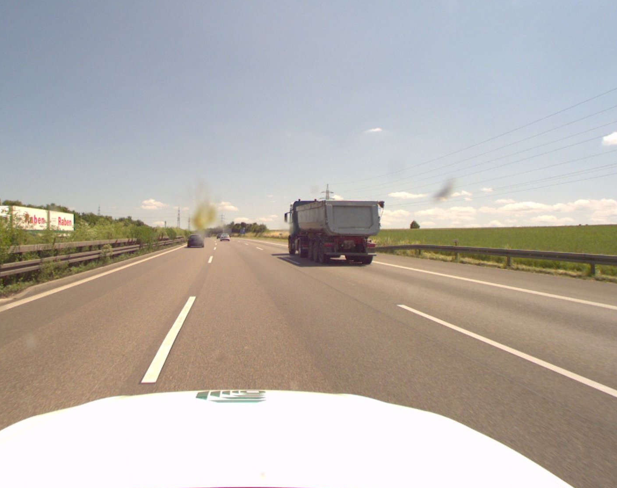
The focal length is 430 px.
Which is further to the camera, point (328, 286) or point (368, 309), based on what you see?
point (328, 286)

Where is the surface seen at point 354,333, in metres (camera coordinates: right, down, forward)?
(0.60, 1.27, 6.51)

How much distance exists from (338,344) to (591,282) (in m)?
10.7

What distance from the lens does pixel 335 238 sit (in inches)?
795

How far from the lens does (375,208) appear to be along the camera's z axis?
19.9 meters

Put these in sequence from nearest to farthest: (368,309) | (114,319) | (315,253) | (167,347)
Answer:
(167,347)
(114,319)
(368,309)
(315,253)

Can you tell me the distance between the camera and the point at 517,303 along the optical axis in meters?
9.79

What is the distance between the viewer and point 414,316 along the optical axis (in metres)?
8.10

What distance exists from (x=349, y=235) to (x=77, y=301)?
1280 cm

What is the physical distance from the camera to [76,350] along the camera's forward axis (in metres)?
5.11

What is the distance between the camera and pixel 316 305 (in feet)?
28.9

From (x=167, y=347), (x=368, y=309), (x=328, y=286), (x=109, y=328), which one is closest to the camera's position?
(x=167, y=347)

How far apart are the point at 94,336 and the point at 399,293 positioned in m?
7.24

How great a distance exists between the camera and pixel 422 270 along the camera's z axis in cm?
1761

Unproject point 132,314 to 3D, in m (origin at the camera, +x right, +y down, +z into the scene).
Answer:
(-3.32, 1.31, 7.55)

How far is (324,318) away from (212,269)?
35.2 ft

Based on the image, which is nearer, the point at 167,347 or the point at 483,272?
the point at 167,347

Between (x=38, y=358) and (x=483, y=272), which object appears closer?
(x=38, y=358)

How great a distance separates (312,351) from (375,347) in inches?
35.5

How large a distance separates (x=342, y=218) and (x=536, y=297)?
9.84m

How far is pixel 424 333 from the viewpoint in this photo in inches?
264

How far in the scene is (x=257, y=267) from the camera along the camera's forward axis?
18.6m

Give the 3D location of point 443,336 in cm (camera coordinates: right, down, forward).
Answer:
(181, 128, 653)
